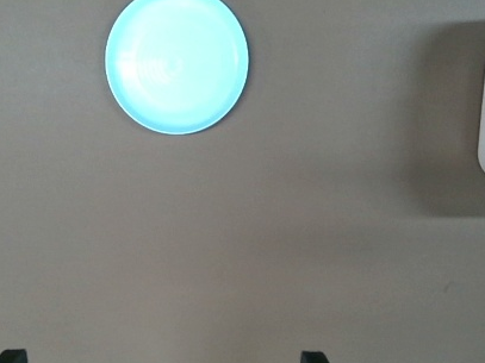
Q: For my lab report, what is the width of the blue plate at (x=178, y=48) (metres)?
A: Around 0.186 m, I'd say.
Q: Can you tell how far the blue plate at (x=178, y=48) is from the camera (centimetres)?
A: It's roughly 60.2 cm from the lens.
